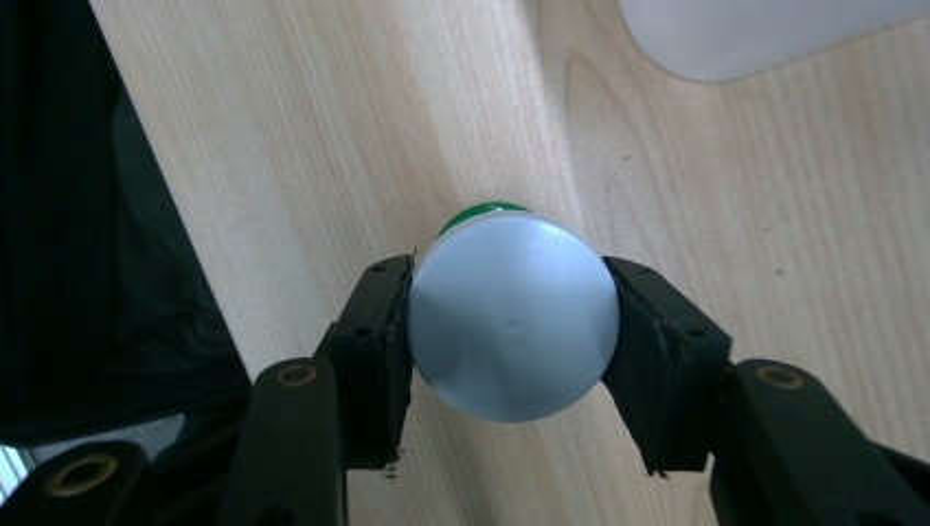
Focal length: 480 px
Q1. When you look at this photo, can you tell me which of the two, the box or the round white lid, is positioned farther away from the camera that took it?
[A] the round white lid
[B] the box
A1. [B] the box

Q2. how wide is the round white lid, more than 20 mm?
[A] Yes
[B] No
A2. [A] Yes

